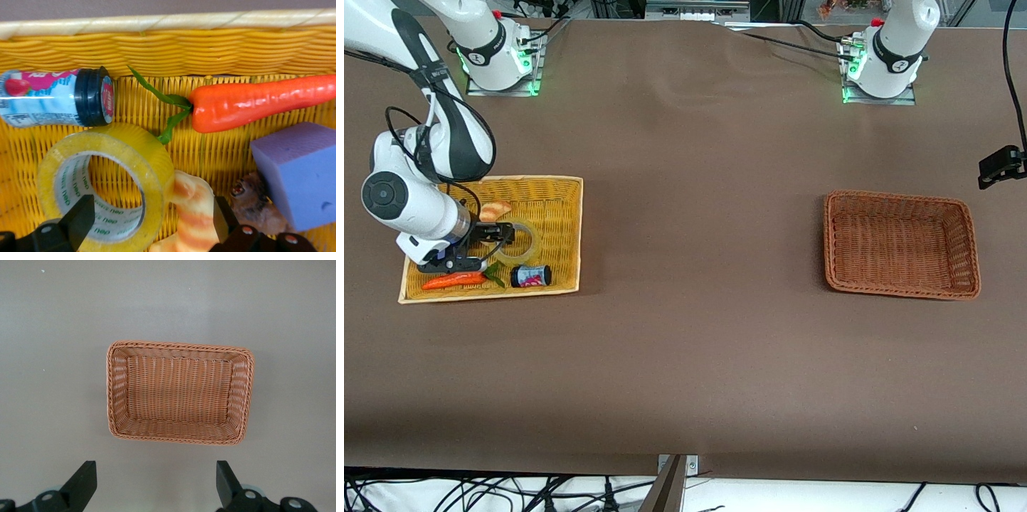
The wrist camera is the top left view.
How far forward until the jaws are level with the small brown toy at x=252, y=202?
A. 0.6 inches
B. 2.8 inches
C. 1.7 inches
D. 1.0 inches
D. 1.0 inches
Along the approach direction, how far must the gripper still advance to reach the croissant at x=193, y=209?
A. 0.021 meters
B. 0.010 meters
A. 0.021 meters
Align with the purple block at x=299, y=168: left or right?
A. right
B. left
A. right
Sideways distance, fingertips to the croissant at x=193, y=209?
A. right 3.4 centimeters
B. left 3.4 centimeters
A. right 3.4 centimeters
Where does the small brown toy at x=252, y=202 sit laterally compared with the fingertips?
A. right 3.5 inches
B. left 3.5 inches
A. right 3.5 inches
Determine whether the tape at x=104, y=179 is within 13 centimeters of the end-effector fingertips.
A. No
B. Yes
B. Yes
